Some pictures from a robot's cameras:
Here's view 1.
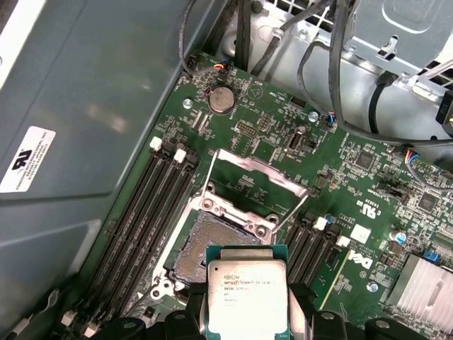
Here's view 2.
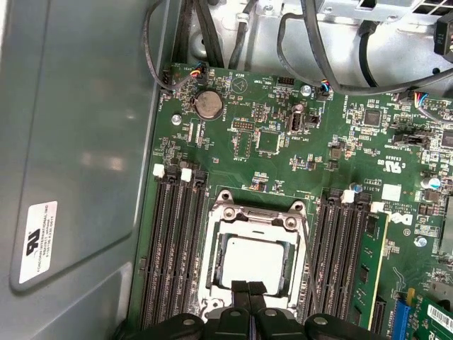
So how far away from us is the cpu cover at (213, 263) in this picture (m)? The depth is 0.21 metres.
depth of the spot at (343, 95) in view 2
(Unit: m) Somewhere near 0.21 metres.
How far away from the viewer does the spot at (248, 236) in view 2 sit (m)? Depth: 0.21 metres.
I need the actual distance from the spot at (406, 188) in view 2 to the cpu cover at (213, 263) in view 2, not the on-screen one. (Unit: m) I get 0.15 metres.
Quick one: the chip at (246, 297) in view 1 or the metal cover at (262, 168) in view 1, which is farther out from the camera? The metal cover is the more distant one.
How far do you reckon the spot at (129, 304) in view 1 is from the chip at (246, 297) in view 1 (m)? The distance is about 0.13 metres.
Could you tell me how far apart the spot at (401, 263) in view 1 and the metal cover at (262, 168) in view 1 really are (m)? It comes to 0.13 metres.
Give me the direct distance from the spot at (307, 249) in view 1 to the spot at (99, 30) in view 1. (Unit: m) About 0.19 metres apart.
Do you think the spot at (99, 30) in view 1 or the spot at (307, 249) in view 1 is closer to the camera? The spot at (99, 30) in view 1.
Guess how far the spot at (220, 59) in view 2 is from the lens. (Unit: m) Its depth is about 0.23 metres.
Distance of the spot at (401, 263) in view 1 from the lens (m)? Depth: 0.22 metres.
